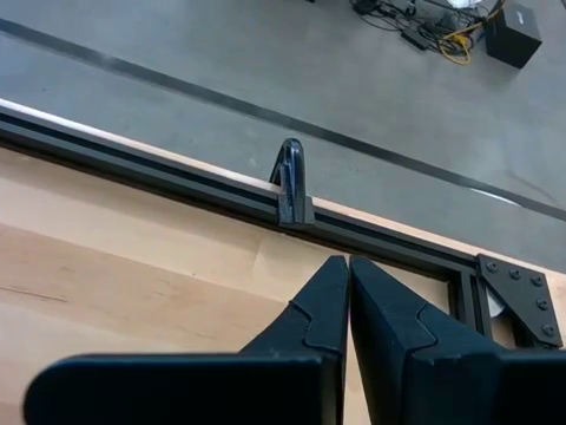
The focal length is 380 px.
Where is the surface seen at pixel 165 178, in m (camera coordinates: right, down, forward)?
(-0.080, -0.023, 0.274)

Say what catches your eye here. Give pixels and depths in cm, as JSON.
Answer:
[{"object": "dark rail", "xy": [179, 177], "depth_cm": 27.8}, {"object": "clamp", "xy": [289, 177], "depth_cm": 28.0}]

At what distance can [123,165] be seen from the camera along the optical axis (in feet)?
0.898

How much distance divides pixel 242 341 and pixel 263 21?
2207 millimetres

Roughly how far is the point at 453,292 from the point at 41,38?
193.7 centimetres

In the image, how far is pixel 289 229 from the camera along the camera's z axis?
285mm

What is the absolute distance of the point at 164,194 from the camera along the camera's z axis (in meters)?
0.281

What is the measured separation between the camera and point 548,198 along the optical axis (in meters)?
1.792

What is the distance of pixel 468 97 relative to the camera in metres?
2.166

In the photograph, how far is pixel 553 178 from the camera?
1.898 m

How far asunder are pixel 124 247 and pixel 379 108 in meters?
1.835

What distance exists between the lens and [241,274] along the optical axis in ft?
0.853

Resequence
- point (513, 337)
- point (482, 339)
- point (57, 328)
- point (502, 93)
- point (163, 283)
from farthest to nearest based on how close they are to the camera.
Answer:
point (502, 93) → point (513, 337) → point (163, 283) → point (57, 328) → point (482, 339)

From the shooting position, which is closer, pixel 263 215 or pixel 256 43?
pixel 263 215

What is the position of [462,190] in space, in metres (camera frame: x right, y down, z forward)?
(0.823, -0.100, 1.682)

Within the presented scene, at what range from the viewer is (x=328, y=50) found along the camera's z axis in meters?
2.113

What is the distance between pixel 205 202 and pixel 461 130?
200.2 cm

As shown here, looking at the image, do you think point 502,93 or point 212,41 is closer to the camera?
point 212,41
